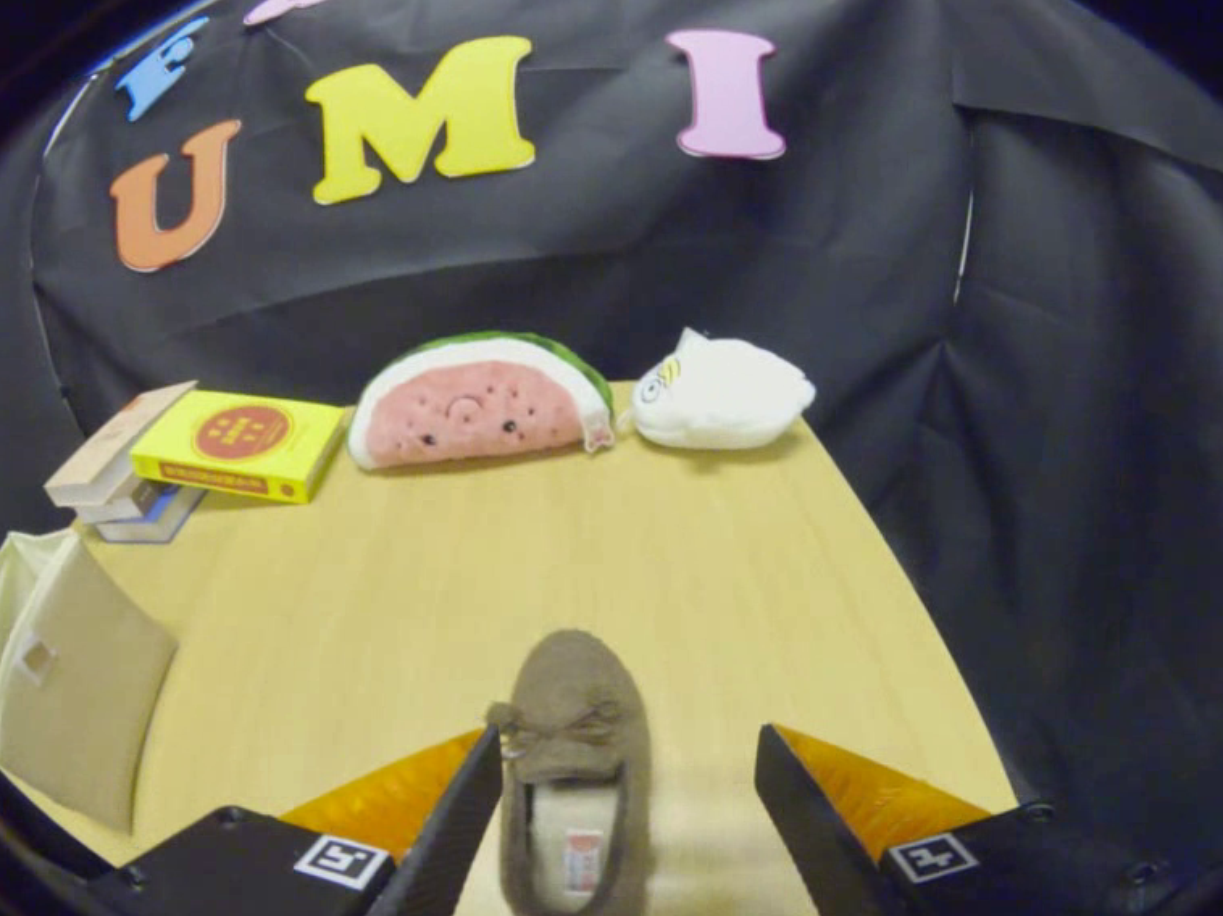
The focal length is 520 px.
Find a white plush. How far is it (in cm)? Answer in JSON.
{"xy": [722, 391], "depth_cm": 52.0}
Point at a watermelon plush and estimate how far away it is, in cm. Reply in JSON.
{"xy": [481, 400], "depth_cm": 51.3}
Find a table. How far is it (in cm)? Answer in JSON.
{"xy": [630, 565], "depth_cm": 44.6}
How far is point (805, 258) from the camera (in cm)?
72.5
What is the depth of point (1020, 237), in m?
0.546
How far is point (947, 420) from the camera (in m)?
0.835
